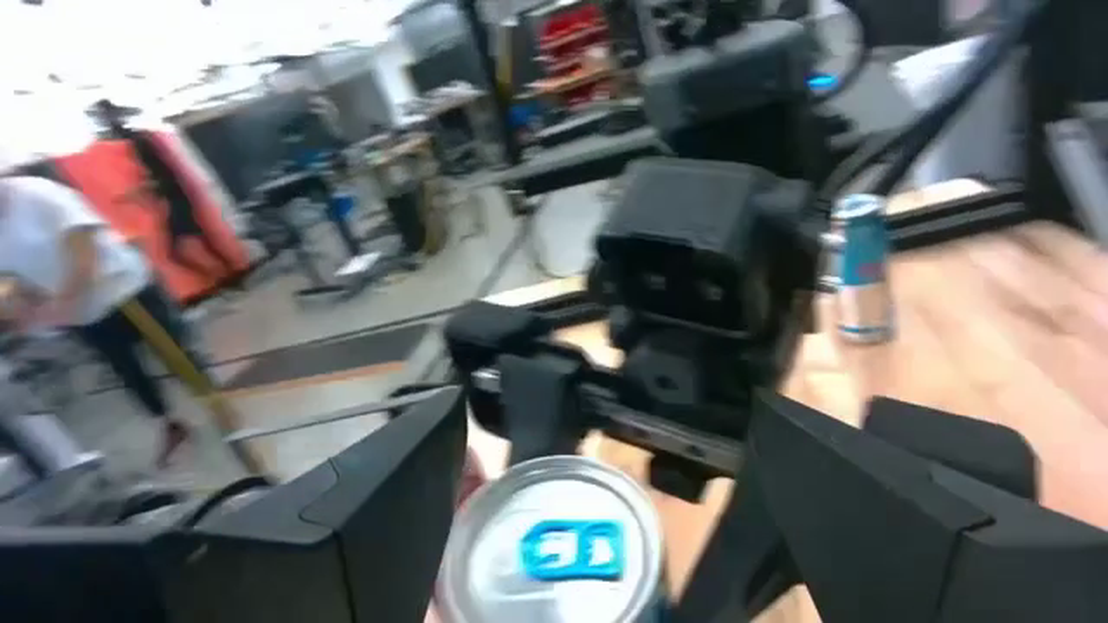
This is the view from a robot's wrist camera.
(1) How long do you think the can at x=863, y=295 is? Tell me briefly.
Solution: About 5.5in, I think.
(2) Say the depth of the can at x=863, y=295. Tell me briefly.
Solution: The depth is 20.3in.
